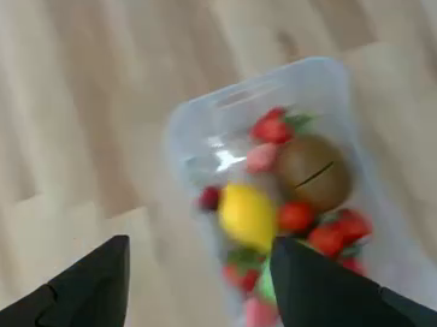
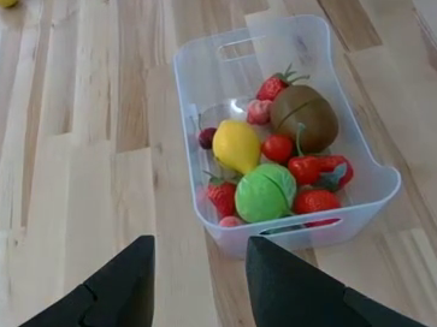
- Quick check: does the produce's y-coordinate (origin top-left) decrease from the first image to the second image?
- Yes
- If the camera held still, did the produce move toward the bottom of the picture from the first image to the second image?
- No
